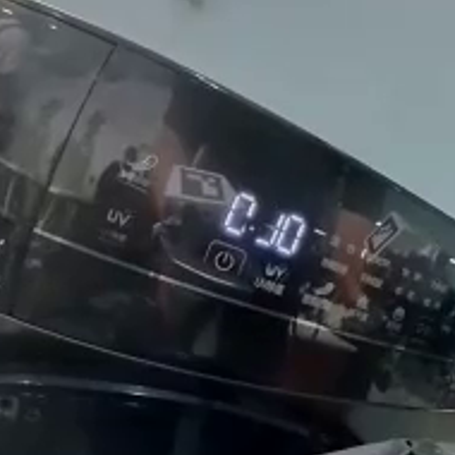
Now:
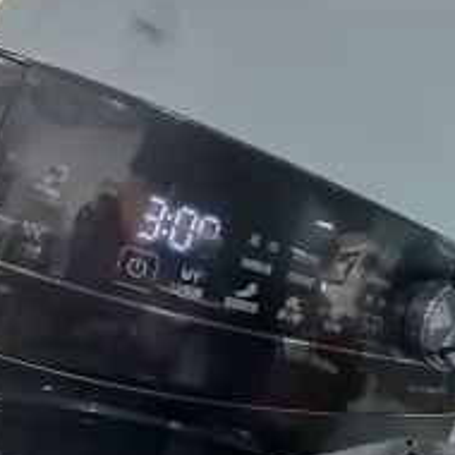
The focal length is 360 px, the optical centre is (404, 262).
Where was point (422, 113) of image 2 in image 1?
[454, 106]
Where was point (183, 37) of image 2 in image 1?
[224, 9]
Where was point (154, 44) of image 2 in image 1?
[194, 12]
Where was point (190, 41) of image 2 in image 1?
[231, 15]
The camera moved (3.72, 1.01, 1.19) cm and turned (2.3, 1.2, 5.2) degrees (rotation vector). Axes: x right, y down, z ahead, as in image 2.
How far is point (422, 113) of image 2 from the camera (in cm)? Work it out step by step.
In image 1: (454, 106)
Lens distortion: too large to triangulate
Depth ~ 117.1 cm
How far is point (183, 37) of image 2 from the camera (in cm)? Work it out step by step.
In image 1: (224, 9)
Lens distortion: too large to triangulate
Depth ~ 73.0 cm
